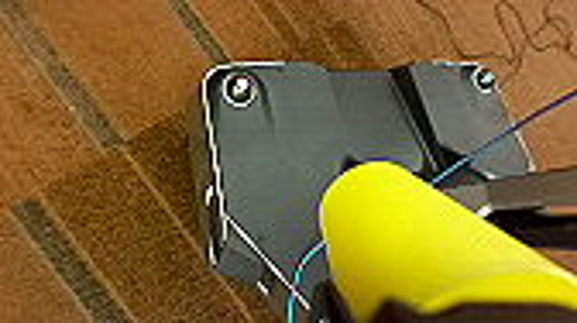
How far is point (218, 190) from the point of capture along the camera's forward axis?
1.469 feet

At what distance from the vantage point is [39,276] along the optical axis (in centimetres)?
60.3

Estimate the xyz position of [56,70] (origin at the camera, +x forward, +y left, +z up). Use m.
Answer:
(0.675, 0.501, 0.198)

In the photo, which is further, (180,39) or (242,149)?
(180,39)

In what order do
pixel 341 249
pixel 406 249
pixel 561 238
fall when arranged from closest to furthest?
pixel 406 249 → pixel 341 249 → pixel 561 238

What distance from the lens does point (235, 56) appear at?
815mm

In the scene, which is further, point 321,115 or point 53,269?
point 53,269

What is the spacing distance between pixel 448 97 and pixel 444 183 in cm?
18.2

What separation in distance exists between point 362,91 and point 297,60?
31.9 centimetres

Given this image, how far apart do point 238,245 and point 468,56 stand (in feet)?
3.529

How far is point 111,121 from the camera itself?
0.691m

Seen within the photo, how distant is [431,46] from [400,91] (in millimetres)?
526

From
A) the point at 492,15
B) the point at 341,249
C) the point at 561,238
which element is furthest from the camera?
the point at 492,15

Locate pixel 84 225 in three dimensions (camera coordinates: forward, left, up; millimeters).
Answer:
(640, 419, -130)

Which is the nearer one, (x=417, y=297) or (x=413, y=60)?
(x=417, y=297)

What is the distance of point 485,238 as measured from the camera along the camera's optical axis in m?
0.111

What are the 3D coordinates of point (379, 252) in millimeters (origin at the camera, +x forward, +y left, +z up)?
(124, -36, -36)

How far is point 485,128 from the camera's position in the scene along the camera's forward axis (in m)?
0.637

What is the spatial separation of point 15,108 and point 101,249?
0.339 meters

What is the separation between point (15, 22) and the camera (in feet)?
2.192

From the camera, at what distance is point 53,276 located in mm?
610

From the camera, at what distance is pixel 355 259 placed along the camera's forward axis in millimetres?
133

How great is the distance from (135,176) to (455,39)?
1096 mm
